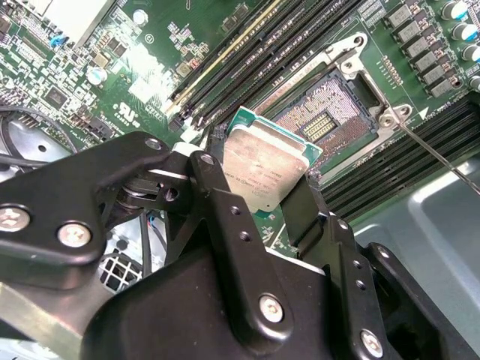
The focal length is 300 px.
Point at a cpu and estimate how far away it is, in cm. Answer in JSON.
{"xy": [267, 169], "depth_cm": 14.8}
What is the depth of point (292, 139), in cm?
14.1
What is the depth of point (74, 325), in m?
0.057
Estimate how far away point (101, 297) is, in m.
0.064
